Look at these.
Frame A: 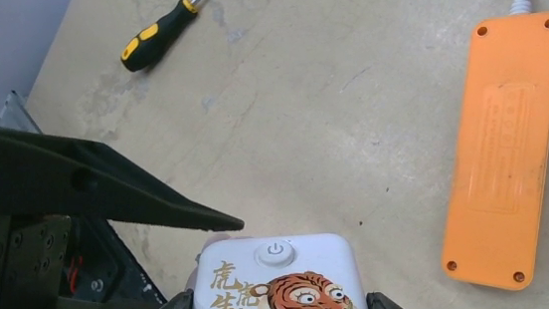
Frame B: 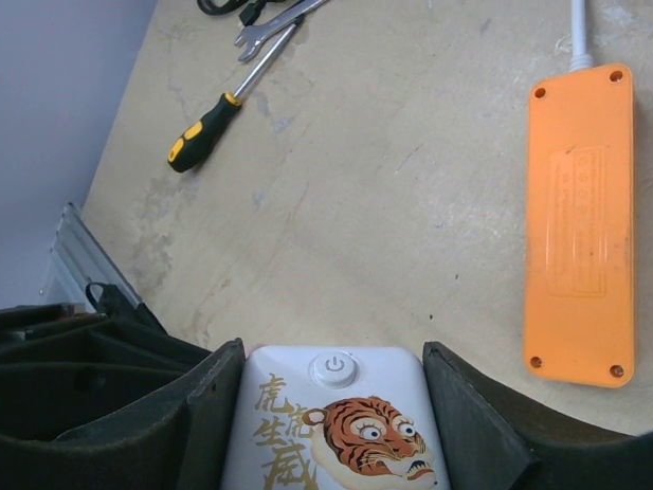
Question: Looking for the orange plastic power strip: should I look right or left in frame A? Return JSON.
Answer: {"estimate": "right"}

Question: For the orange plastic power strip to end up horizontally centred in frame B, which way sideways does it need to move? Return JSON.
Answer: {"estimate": "left"}

